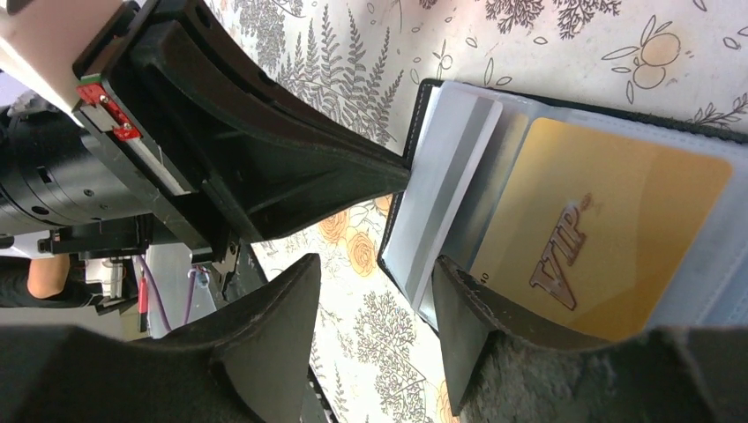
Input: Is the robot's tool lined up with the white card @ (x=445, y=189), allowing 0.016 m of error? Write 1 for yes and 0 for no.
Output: 0
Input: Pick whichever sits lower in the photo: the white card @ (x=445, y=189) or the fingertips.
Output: the fingertips
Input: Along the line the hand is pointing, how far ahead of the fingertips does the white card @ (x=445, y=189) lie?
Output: about 2.1 cm
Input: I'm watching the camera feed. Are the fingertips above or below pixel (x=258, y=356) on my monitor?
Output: above
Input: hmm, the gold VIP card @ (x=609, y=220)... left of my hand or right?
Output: right
